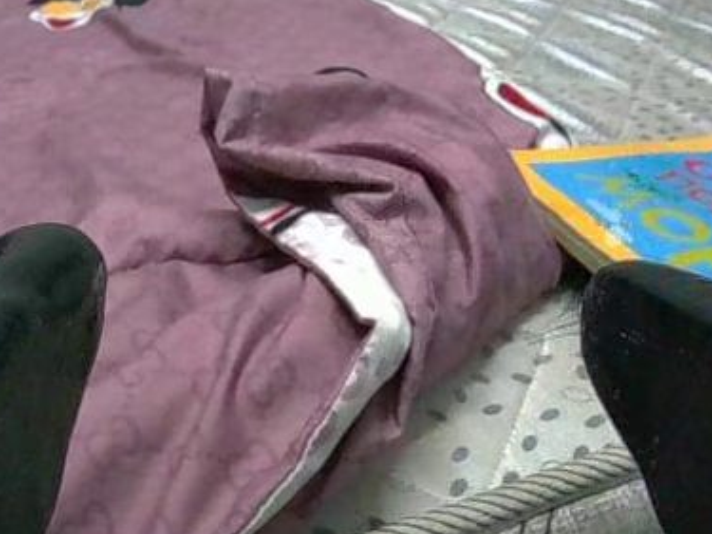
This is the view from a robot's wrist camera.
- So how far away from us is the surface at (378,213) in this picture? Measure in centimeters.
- I'd say 27.9 cm.
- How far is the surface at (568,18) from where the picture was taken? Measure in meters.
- 0.722 m or so.
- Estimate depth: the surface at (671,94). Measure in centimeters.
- The surface at (671,94) sits about 56.9 cm away.
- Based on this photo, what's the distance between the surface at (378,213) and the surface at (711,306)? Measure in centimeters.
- Around 19.9 cm.
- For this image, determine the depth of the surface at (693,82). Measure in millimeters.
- The depth is 589 mm.
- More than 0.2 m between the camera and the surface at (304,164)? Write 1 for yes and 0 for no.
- 1
